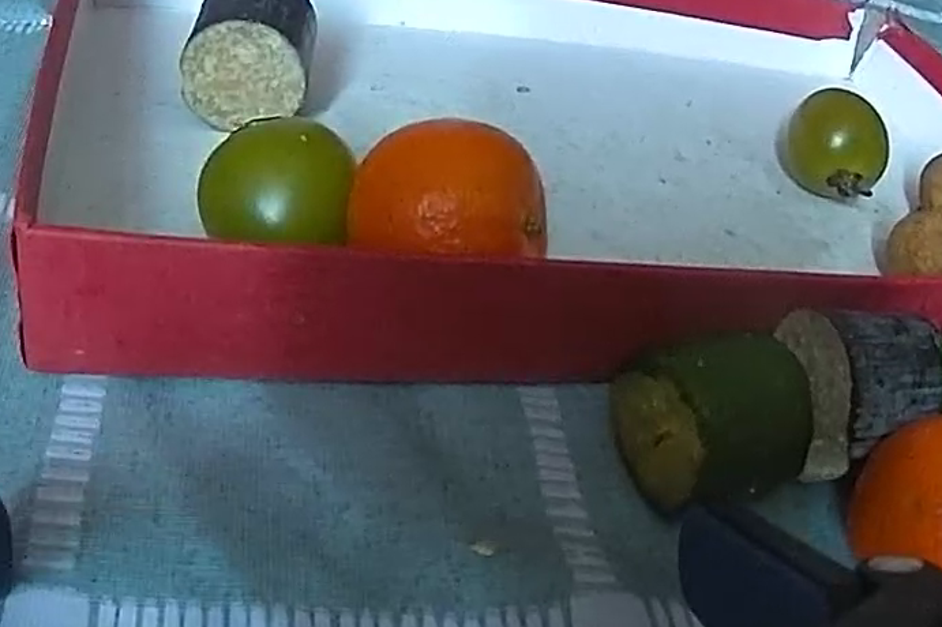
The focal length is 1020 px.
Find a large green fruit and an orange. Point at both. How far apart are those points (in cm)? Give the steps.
Large green fruit: at (277, 181), depth ~ 19.9 cm
Orange: at (443, 207), depth ~ 18.7 cm
Difference in the image plane ~ 3.2 cm
Depth difference = 19.9 - 18.7 = 1.2 cm
Straight-line distance = sqrt(difference in the image plane**2 + depth difference**2) = sqrt(3.2**2 + 1.2**2) = 3.4 cm
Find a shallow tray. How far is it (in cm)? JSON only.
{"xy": [292, 333], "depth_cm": 18.5}
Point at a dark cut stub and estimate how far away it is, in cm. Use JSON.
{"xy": [251, 45], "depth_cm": 25.3}
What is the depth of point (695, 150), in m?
0.308
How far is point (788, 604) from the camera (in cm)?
10.4
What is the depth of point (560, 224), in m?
0.256
